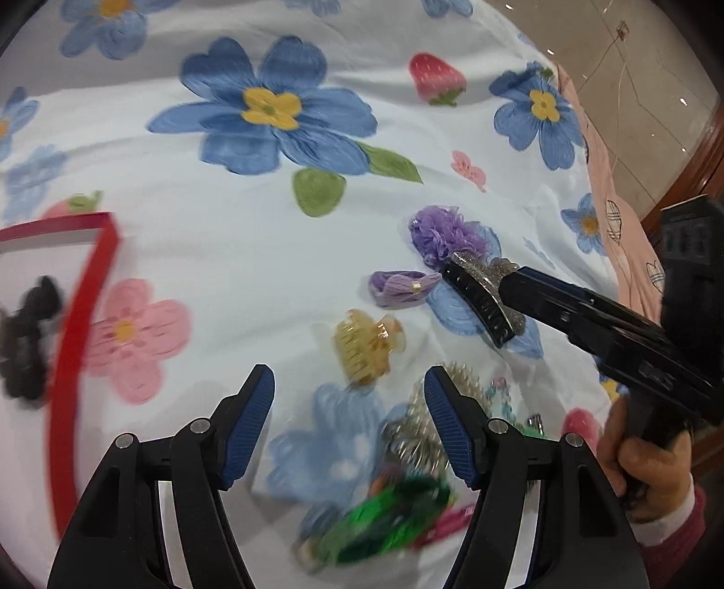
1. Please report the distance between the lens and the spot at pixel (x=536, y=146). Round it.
42 cm.
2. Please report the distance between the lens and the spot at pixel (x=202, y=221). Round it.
18 cm.
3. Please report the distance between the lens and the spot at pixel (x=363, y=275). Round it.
21 cm.
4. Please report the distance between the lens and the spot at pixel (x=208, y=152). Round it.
21 cm.
